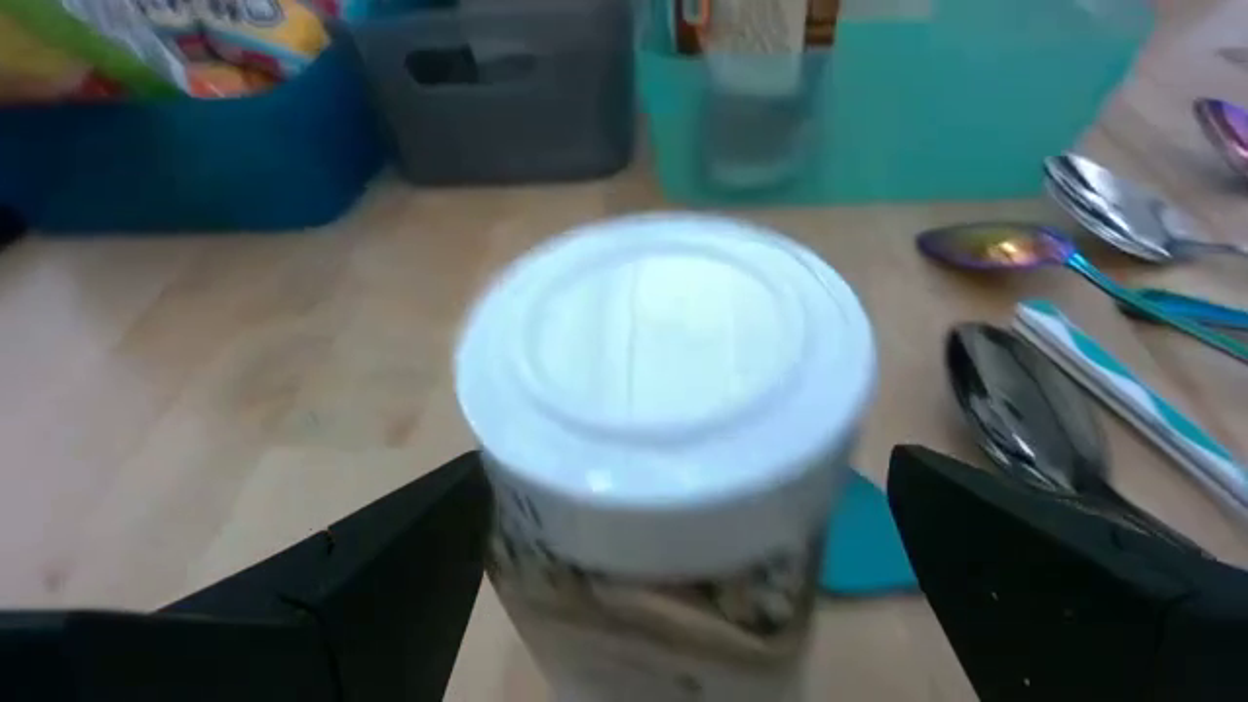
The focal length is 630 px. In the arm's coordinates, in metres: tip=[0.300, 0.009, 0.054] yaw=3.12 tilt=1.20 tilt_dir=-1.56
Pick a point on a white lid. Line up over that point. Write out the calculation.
White lid: pixel (665, 357)
Spot straight below the gripper: (687, 467)
Gap right in the picture ≈ -0.003 m
Gap up in the picture ≈ -0.007 m, after correcting for the viewing angle (in raw pixels, the point is above the landing spot)
Picture right, in the arm's axes = (cos(yaw), sin(yaw)) = (cos(3.12), sin(3.12)) = (-1.000, 0.022)
Picture up, in the arm's axes = (-sin(yaw), cos(yaw)) = (-0.022, -1.000)
Move = gap right × picture right + gap up × picture up = -0.003 × (-1.000, 0.022) + (-0.007) × (-0.022, -1.000) = (0.003, 0.007) m
Goal = tip + move = (0.300, 0.009) + (0.003, 0.007) = (0.303, 0.016) m
Length of the move = √(0.003² + 0.007²) = 0.008 m
Lined up to begin with (within 0.02 m)? 0.008 < 0.02, so yes
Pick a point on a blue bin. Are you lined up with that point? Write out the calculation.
Blue bin: pixel (946, 96)
Spot straight below the gripper: (687, 467)
Gap right in the picture ≈ 0.108 m
Gap up in the picture ≈ 0.171 m
Picture right, in the arm's axes = (cos(yaw), sin(yaw)) = (cos(3.12), sin(3.12)) = (-1.000, 0.022)
Picture up, in the arm's axes = (-sin(yaw), cos(yaw)) = (-0.022, -1.000)
Move = gap right × picture right + gap up × picture up = 0.108 × (-1.000, 0.022) + 0.171 × (-0.022, -1.000) = (-0.112, -0.169) m
Goal = tip + move = (0.300, 0.009) + (-0.112, -0.169) = (0.188, -0.160) m
Length of the move = √((-0.112)² + (-0.169)²) = 0.203 m
Lined up (within 0.02 m)? 0.203 ≥ 0.02, so no
